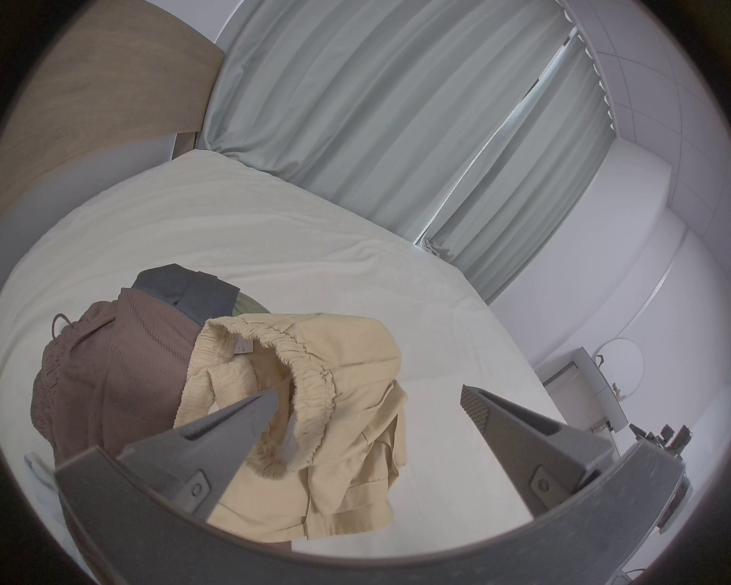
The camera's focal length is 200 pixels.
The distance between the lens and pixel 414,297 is 0.660 meters.
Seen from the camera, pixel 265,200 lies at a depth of 0.591 meters.
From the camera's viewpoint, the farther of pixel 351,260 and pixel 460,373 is pixel 351,260.
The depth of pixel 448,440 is 0.299 meters.
